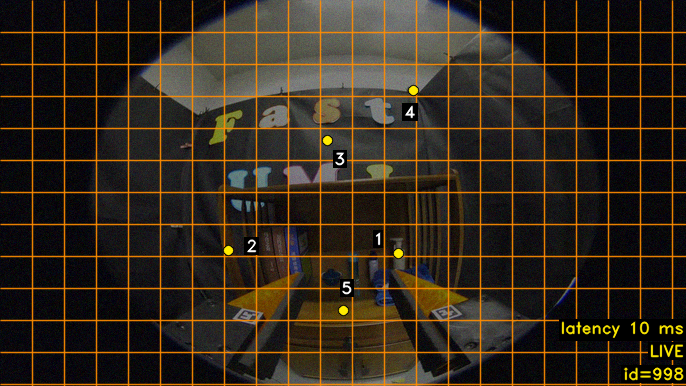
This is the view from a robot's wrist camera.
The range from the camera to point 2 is 32 cm.
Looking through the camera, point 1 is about 58 cm away.
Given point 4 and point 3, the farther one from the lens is point 4.
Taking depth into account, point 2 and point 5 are 34 cm apart.
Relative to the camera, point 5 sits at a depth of 39 cm.
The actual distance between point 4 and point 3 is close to 122 cm.
